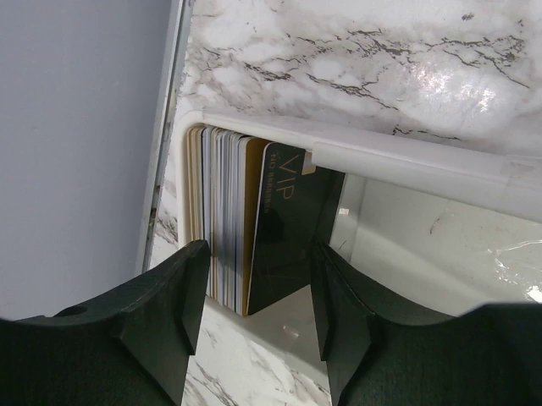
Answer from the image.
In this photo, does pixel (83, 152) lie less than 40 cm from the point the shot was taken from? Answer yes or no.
Yes.
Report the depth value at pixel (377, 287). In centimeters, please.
It's roughly 9.1 cm from the lens.
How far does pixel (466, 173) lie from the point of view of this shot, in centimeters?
It's roughly 8.4 cm from the lens.
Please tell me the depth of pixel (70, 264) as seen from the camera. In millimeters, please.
Maybe 309 mm.
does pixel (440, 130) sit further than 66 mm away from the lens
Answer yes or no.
Yes.
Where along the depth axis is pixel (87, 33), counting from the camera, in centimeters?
Approximately 21.1 cm.
